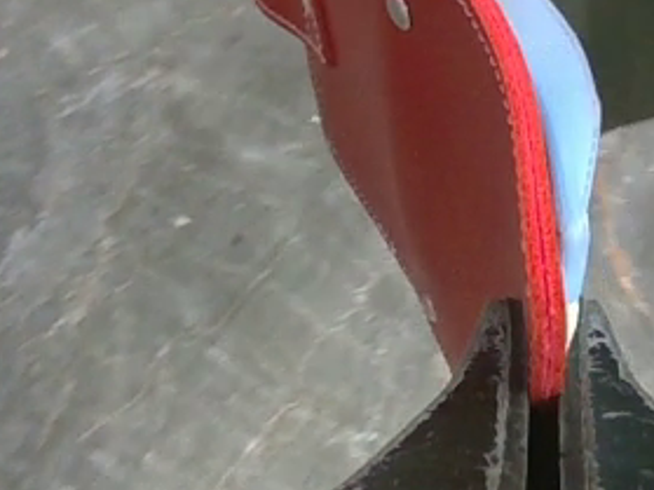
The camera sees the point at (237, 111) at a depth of 379 mm.
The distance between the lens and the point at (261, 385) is 343 mm.
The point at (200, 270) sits 349 mm from the camera.
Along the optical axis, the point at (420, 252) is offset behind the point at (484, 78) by 52 mm.
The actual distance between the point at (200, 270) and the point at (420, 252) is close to 171 mm.
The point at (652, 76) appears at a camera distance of 235 mm.
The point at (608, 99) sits 235 mm from the camera.
